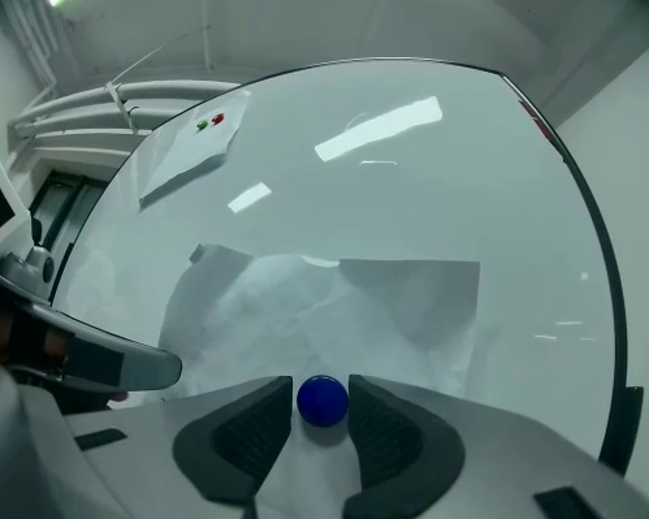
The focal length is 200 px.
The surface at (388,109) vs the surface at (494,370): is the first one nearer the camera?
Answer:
no
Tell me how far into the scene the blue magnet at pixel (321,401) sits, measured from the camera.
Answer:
The camera is 10.0 centimeters from the blue magnet at pixel (321,401).
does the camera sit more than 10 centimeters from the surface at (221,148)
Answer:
yes
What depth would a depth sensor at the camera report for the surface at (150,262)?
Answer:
I'd estimate 18.8 centimeters.
